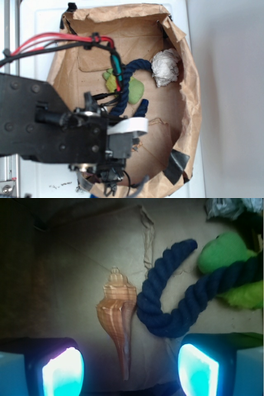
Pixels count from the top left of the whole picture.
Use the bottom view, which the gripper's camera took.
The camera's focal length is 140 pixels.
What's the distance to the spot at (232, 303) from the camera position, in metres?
0.104 m
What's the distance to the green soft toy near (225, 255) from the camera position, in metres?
0.090 m
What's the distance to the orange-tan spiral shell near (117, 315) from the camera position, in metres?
0.104 m
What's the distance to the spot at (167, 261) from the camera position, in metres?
0.111 m
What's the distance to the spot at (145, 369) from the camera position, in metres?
0.116 m
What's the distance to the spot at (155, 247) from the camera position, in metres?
0.126 m
